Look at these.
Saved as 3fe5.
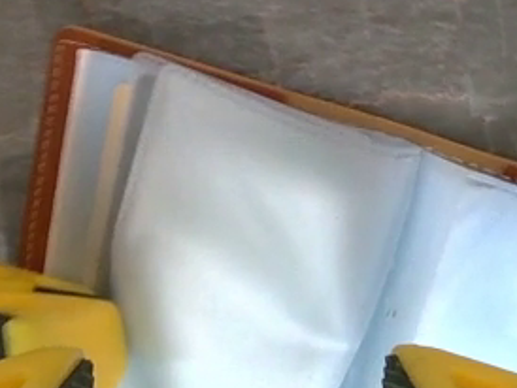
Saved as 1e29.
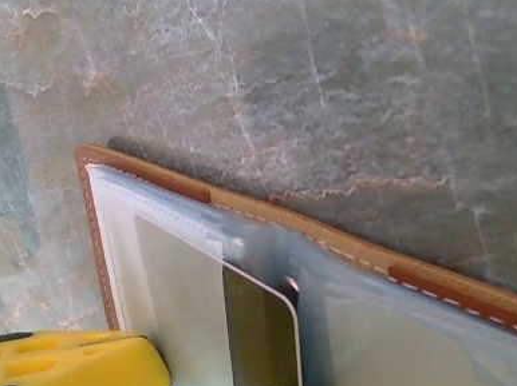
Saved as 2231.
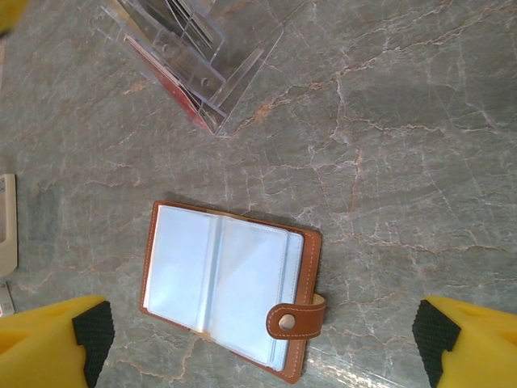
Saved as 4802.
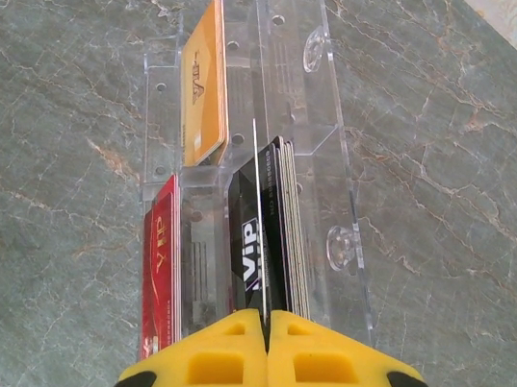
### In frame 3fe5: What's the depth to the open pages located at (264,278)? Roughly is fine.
15cm.

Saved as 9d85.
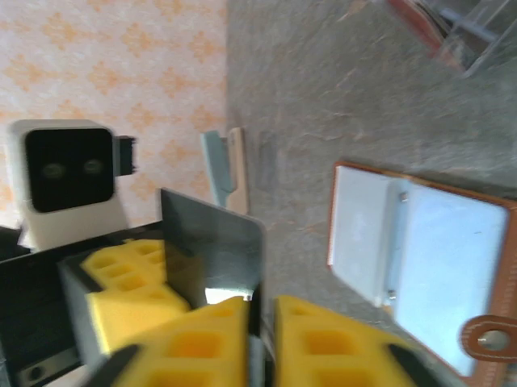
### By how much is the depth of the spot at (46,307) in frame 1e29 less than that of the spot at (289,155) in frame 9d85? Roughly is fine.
12cm.

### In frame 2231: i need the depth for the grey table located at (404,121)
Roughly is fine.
19cm.

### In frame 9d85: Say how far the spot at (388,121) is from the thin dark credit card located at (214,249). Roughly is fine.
18cm.

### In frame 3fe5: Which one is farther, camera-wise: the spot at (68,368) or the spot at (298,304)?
The spot at (298,304).

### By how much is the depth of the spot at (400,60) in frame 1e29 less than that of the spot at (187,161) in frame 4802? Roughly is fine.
14cm.

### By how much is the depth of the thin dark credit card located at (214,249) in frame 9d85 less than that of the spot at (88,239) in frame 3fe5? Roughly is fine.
8cm.

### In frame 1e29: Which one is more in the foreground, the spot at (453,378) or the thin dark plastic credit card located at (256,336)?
The spot at (453,378).

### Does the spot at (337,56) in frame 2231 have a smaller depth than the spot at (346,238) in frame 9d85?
Yes.

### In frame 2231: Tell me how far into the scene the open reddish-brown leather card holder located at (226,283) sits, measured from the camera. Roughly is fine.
24cm.

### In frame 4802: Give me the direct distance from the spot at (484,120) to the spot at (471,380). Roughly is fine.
18cm.

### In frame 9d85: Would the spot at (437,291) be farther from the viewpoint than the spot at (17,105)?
No.

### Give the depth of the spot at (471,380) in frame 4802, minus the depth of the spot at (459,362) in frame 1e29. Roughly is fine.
16cm.

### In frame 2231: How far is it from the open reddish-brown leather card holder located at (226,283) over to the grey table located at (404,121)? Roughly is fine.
17cm.

